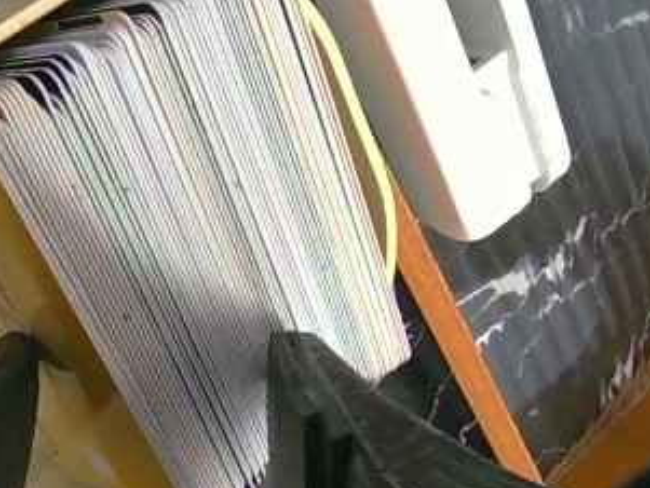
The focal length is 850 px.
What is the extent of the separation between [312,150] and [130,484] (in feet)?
0.230

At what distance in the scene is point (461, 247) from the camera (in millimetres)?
264

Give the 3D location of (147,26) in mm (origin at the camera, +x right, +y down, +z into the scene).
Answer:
(-27, -33, 125)

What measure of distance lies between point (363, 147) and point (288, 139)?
0.032 meters

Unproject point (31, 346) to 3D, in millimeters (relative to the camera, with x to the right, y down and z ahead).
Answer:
(-46, 16, 127)

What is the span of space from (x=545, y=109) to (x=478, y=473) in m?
0.159

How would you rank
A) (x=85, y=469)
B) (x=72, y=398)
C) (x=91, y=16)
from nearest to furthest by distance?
(x=91, y=16), (x=72, y=398), (x=85, y=469)

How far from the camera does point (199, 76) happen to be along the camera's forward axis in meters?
0.132

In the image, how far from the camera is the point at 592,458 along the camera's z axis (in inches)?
12.47

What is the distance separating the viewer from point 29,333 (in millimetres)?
145

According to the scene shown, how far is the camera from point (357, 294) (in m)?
0.160

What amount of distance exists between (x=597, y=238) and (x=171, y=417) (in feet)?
0.675

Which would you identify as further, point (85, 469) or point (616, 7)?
point (616, 7)

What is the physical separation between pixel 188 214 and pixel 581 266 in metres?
0.201

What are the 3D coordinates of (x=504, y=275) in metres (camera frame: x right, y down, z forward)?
(0.056, 0.010, 0.280)

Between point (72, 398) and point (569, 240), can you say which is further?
point (569, 240)

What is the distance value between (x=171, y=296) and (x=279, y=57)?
0.043 meters

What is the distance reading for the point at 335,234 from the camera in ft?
0.506

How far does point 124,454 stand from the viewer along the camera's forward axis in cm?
14.8

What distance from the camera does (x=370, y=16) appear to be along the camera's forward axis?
19.7 centimetres

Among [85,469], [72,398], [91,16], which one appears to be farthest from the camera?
[85,469]

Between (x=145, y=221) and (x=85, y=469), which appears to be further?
(x=85, y=469)

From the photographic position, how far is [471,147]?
217 millimetres
